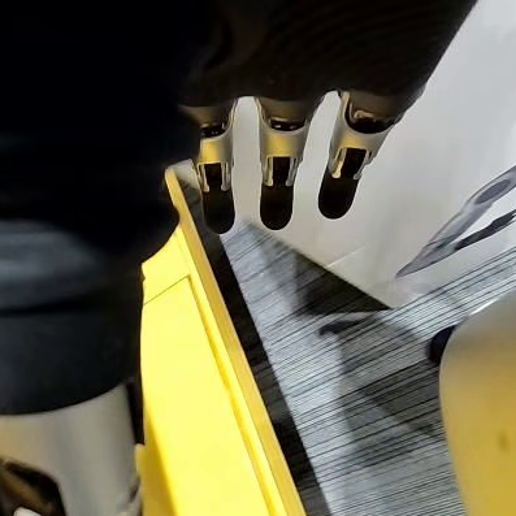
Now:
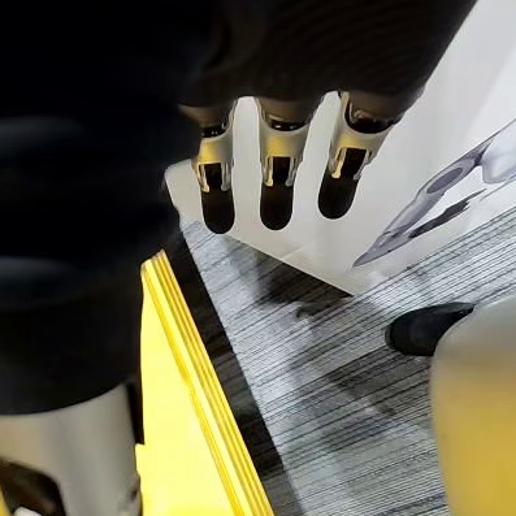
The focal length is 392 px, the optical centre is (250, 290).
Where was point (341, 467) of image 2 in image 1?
[376, 482]
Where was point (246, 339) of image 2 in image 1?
[282, 350]
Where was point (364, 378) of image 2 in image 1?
[403, 392]
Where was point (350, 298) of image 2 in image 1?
[389, 311]
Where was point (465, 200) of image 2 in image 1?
[513, 212]
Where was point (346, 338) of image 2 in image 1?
[384, 351]
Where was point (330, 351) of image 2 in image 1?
[368, 364]
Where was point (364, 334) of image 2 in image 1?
[403, 348]
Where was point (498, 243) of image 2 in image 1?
out of view
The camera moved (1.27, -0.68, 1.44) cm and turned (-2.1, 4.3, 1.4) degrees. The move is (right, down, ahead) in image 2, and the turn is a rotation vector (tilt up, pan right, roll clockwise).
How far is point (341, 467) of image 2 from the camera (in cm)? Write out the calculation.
Match in image 1: (376, 482)
Lens distortion: small
Without the rotation = (376, 482) rotated by (2.1, -4.3, -1.4) degrees = (347, 458)
Shift in y = 458 - 467 = -9 px, too small to triangulate
Depth by eye: about 55.4 cm
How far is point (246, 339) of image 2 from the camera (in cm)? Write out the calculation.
Match in image 1: (282, 350)
Lens distortion: small
Without the rotation = (282, 350) rotated by (2.1, -4.3, -1.4) degrees = (254, 335)
Shift in x = 254 - 246 = 8 px, too small to triangulate
Depth by eye: about 62.5 cm
